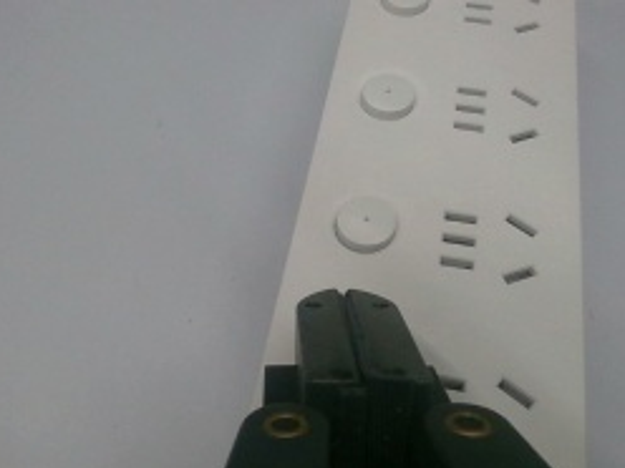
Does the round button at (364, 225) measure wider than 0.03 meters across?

no

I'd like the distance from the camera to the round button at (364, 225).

13.0 centimeters

